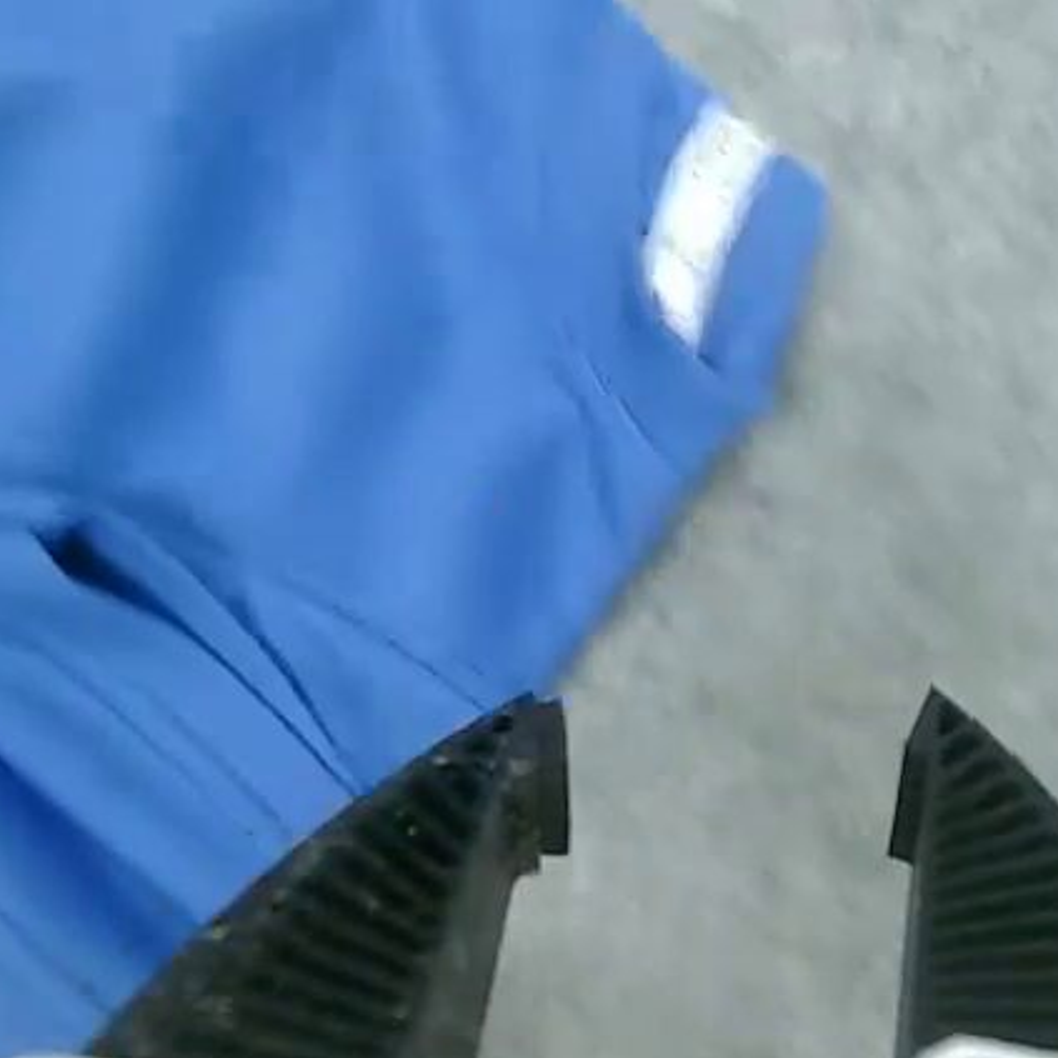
Based on the photo, the length of the small white label is estimated at 4.6 cm.
The small white label is approximately 1.8 cm in width.
The camera is separated from the small white label by 23.8 cm.
